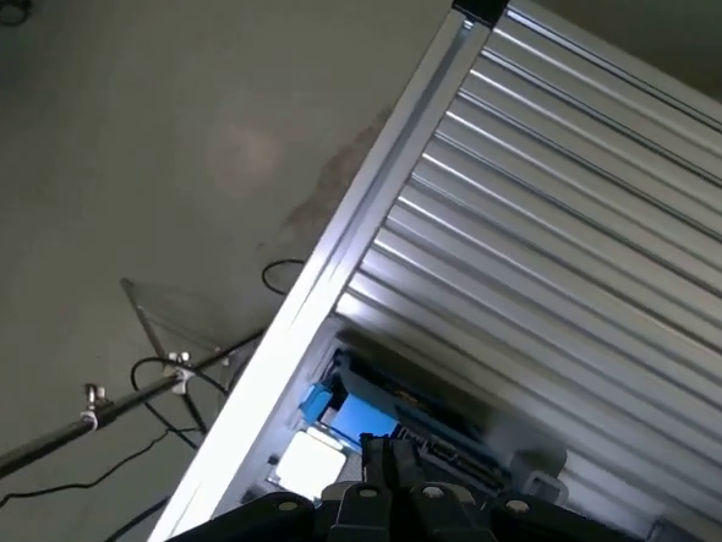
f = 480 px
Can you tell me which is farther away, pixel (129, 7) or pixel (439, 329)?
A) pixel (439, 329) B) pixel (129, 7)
B
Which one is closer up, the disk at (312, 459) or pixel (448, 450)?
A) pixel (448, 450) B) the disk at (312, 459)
A
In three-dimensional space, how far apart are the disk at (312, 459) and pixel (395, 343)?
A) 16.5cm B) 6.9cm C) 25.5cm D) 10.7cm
D
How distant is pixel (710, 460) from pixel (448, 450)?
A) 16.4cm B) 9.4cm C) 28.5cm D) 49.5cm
C
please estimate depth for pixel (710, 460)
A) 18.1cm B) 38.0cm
B
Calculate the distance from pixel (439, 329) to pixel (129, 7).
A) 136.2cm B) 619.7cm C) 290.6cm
A
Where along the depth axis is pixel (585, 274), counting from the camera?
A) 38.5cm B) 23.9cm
A
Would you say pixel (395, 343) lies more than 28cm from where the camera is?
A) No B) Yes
B
